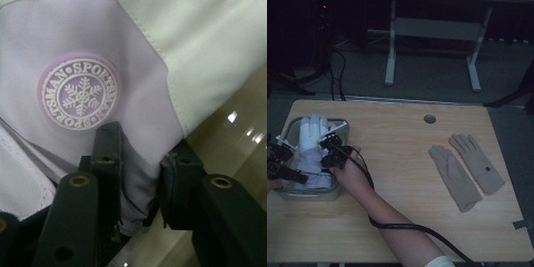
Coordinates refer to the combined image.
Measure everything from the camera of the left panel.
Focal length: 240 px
Q: Is the snowflake badge located at 81,99's width bigger than 0.47 inches? Return JSON.
A: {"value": true}
